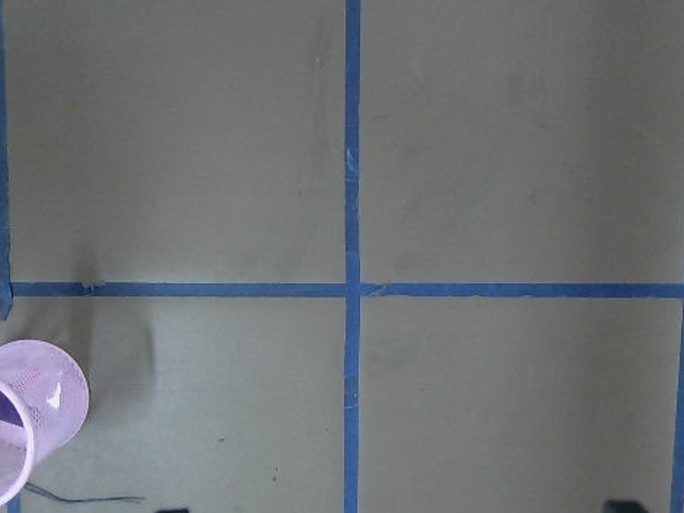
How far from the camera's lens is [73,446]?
0.486 m

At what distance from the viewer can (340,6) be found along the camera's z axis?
46.3cm

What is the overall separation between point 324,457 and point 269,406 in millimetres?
55

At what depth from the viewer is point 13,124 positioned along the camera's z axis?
1.543 feet

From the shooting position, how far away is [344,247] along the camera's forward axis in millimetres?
475

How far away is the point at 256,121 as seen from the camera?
469 millimetres

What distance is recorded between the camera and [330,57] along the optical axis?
1.528 feet

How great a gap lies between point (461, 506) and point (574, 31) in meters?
0.344

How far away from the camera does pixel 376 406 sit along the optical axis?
0.483 meters

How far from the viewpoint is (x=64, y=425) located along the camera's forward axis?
0.447 metres

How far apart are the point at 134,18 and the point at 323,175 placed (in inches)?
6.54

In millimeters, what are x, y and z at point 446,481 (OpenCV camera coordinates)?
(76, 164, 487)

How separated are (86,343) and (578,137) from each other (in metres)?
0.375

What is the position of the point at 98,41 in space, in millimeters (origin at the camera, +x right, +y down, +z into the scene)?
(-167, -147, 466)

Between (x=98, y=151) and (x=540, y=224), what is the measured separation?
1.025ft

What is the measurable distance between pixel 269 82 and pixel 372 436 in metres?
0.260

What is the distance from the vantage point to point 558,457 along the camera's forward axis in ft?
1.593

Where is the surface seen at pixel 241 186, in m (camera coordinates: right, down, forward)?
(-0.070, -0.048, 0.472)
